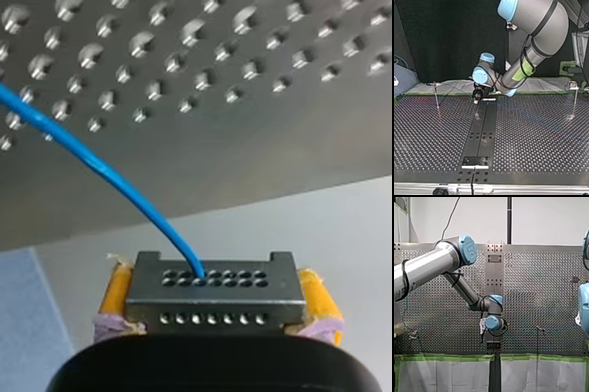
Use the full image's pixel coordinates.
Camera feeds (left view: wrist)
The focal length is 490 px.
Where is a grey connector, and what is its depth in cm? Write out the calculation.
Position in the image: (213, 309)
Endpoints: (128, 293), (301, 293)
Size in the image = 301 - 128 = 173 px
Physical size ~ 4.0 cm
Depth = focal length * physical size / size in the image = 490 * 4.0 / 173 = 11.3 cm
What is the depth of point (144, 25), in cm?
18.0
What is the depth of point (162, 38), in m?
0.184
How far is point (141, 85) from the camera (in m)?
0.197
